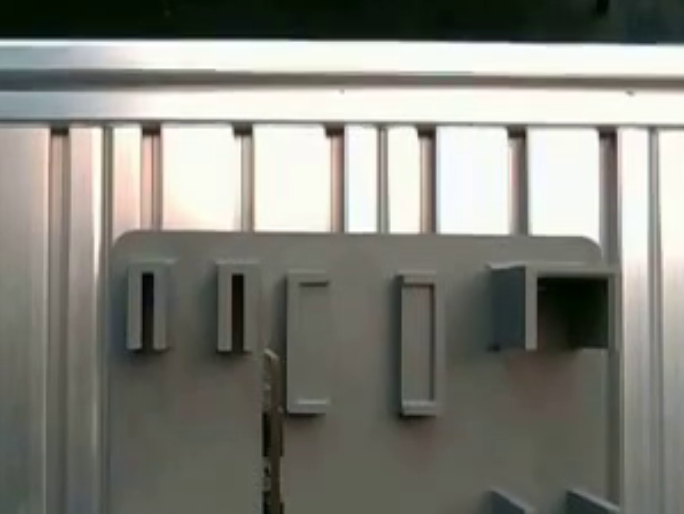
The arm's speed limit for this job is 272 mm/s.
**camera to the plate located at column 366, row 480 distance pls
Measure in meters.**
0.384 metres

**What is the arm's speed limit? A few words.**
272 mm/s

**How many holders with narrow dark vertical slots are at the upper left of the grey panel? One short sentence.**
There are two.

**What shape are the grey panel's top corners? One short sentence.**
They are rounded.

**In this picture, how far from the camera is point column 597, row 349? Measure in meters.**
0.402 metres

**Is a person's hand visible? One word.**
No

